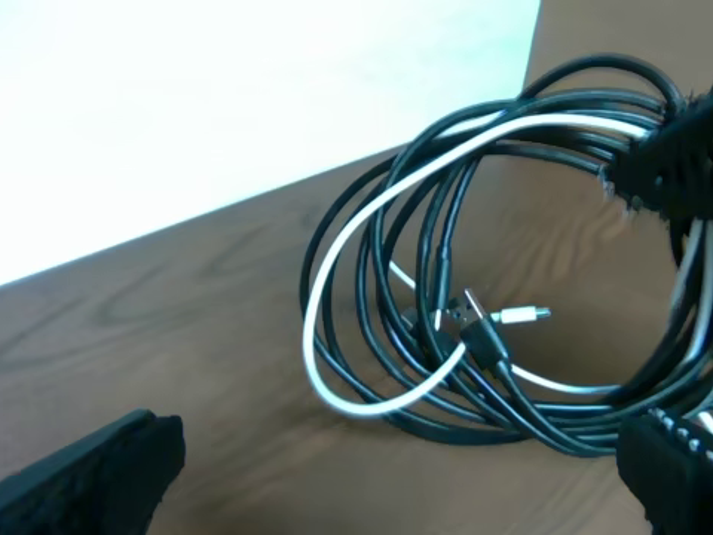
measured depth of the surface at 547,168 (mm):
723
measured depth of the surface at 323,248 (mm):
568
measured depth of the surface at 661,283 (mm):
527
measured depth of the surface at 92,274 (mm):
528
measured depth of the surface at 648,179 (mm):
155
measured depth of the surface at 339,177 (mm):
687
